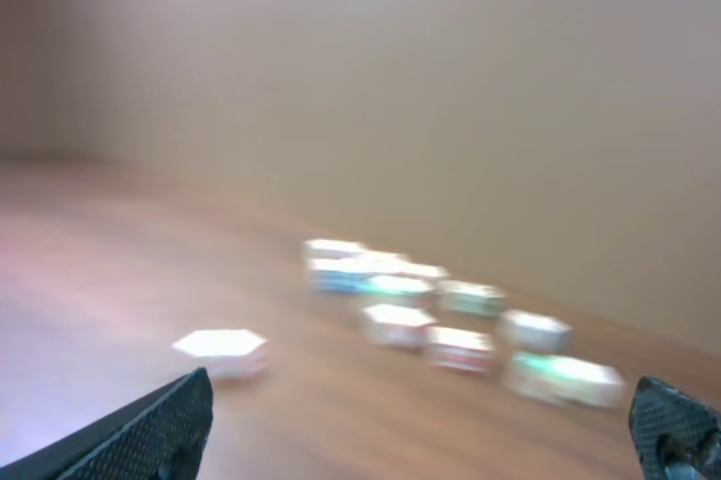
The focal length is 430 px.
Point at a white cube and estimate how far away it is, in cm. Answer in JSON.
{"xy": [227, 351], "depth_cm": 36.1}
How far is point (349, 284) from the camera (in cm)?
55.2
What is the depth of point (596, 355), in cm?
51.5
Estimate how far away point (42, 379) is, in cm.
33.6
